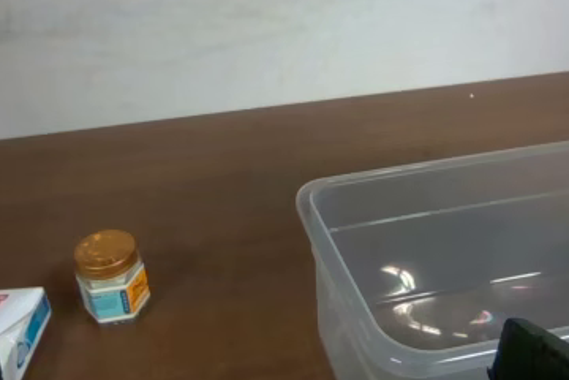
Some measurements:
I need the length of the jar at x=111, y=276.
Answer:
0.059 metres.
